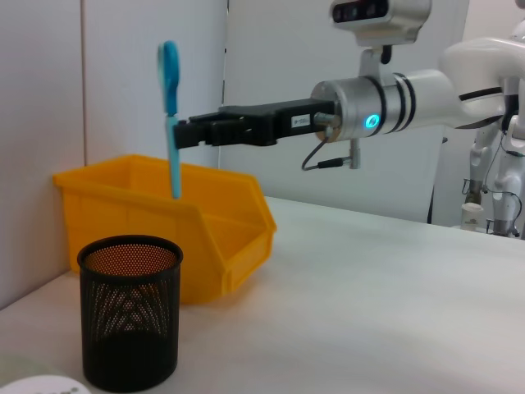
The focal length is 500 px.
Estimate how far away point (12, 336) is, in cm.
46.8
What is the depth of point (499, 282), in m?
0.658
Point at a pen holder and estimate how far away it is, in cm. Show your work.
Location: (130, 313)
Edges: (80, 313), (178, 313)
Size in the image = 178 − 80 = 98 px
Actual size ≈ 7.6 cm
Depth = focal length × actual size ÷ size in the image = 500 × 7.6 ÷ 98 = 38.8 cm
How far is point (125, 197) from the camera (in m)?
0.516
